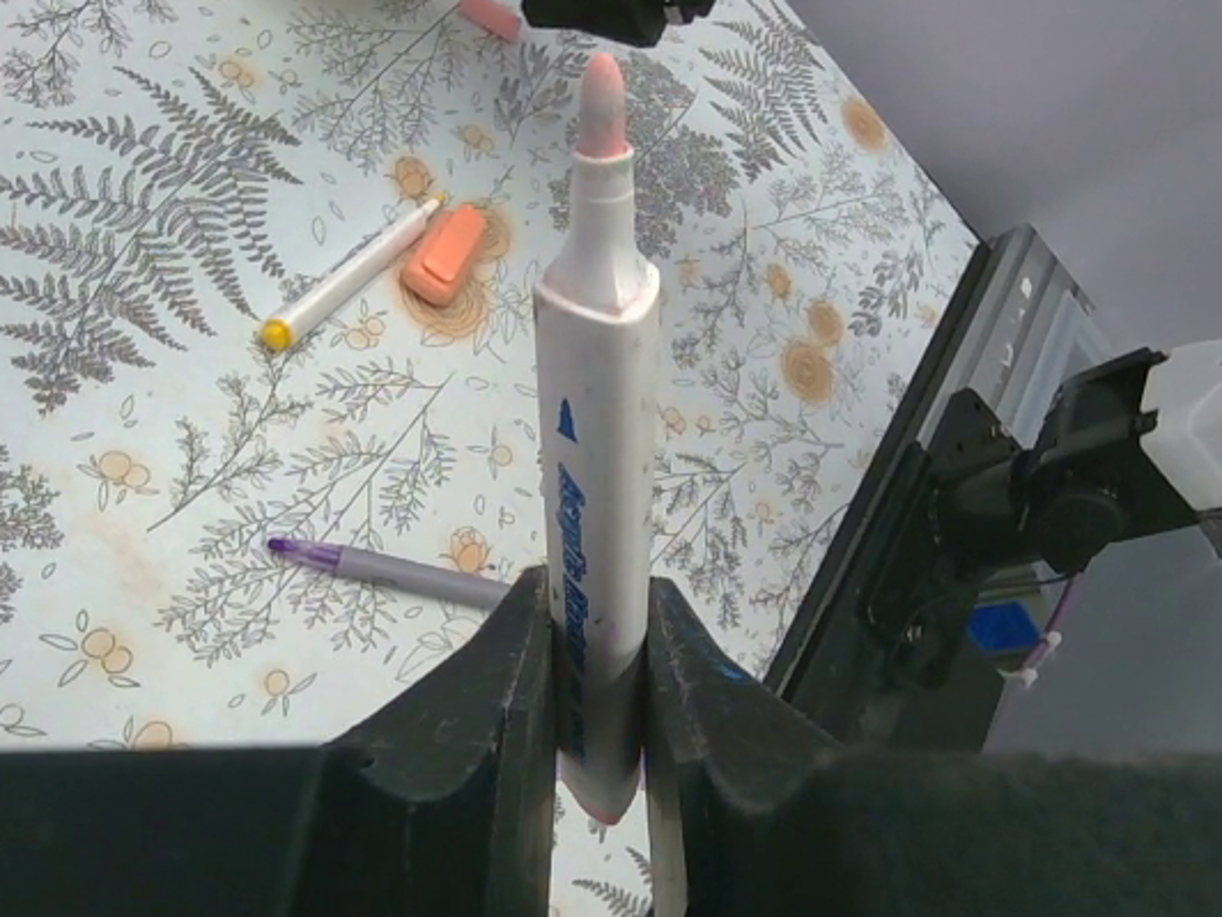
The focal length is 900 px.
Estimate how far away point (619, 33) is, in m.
0.39
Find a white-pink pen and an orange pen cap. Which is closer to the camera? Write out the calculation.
White-pink pen: pixel (598, 290), depth: about 8.0 cm
Orange pen cap: pixel (446, 256), depth: about 38.4 cm
Comparison: 8.0 < 38.4
Closer: white-pink pen
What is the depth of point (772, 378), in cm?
49.8
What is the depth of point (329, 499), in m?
0.35
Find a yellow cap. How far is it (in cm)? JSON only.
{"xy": [276, 338], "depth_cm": 34.2}
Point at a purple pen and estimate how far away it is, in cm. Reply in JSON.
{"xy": [343, 561], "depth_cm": 33.5}
